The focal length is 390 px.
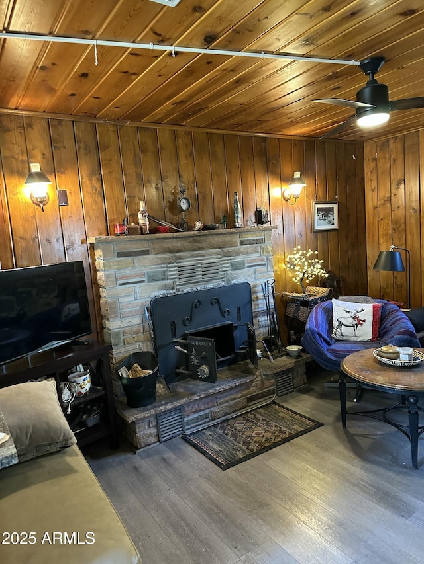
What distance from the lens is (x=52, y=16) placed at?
5.37ft

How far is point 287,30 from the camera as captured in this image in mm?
1928

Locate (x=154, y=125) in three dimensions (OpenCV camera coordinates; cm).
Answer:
(-49, -136, 336)

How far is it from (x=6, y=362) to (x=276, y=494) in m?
1.80

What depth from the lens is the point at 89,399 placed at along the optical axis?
2740 millimetres

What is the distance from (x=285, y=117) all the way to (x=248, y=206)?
91 centimetres

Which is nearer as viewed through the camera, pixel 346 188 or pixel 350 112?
pixel 350 112

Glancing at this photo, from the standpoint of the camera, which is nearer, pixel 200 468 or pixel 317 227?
pixel 200 468

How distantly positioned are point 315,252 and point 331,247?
0.31 meters

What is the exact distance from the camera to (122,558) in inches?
48.8

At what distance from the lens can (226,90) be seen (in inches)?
106

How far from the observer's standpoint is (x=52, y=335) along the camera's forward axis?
8.86 ft

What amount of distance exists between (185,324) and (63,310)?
41.4 inches

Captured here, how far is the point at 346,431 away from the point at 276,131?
293 cm

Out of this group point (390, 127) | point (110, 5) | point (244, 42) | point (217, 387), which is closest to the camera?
point (110, 5)

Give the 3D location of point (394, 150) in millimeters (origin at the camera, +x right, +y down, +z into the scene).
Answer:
(2130, -1538, 4547)

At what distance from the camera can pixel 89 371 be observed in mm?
2898

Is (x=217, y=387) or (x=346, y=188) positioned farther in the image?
(x=346, y=188)

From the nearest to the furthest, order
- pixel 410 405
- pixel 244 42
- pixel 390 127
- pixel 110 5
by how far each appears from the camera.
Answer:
pixel 110 5
pixel 244 42
pixel 410 405
pixel 390 127

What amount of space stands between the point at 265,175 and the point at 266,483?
2.93 m

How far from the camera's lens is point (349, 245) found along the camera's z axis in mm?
4855

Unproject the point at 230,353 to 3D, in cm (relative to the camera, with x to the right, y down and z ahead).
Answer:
(18, 67, 365)

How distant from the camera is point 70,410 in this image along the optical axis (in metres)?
2.73
